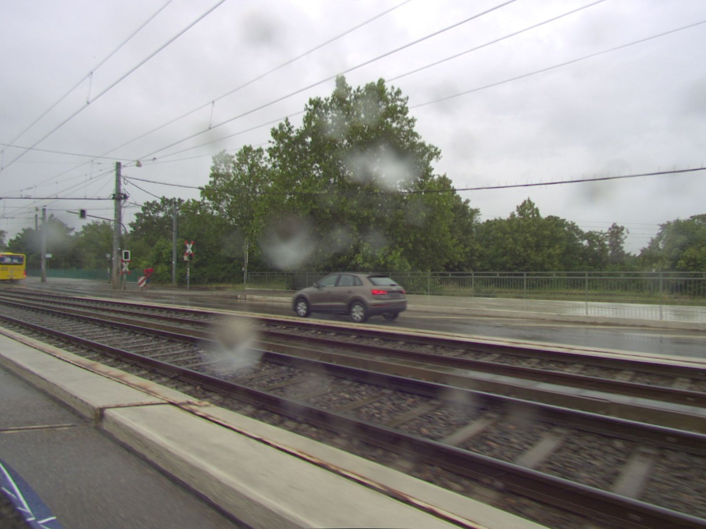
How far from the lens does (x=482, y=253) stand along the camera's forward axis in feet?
154

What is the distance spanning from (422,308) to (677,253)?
45569 millimetres

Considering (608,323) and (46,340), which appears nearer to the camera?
(46,340)

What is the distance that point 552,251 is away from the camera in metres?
44.8

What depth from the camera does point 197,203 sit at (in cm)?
4730

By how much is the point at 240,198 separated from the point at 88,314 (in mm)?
32458

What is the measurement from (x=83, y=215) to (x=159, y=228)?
48.8 metres

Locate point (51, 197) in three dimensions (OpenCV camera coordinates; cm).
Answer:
(-2450, -531, 3624)

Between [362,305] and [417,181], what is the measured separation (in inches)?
735

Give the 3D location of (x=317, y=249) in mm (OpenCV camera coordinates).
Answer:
(-2235, -959, 28456)

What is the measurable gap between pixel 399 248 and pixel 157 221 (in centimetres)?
6427

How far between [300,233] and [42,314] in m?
16.6

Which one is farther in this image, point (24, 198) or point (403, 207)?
point (24, 198)

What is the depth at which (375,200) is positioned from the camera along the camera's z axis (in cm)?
3190

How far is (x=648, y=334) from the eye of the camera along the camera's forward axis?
41.9 feet

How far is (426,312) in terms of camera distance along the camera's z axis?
12884 millimetres

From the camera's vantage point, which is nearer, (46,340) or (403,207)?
(46,340)

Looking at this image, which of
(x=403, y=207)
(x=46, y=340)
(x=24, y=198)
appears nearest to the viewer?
(x=46, y=340)

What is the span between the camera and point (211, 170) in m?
47.5

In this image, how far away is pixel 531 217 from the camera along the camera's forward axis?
150 ft

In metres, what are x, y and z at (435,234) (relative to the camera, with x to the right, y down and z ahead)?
(5.37, -1.93, 28.58)

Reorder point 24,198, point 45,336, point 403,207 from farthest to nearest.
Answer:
point 24,198 → point 403,207 → point 45,336

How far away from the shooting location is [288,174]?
27928 millimetres
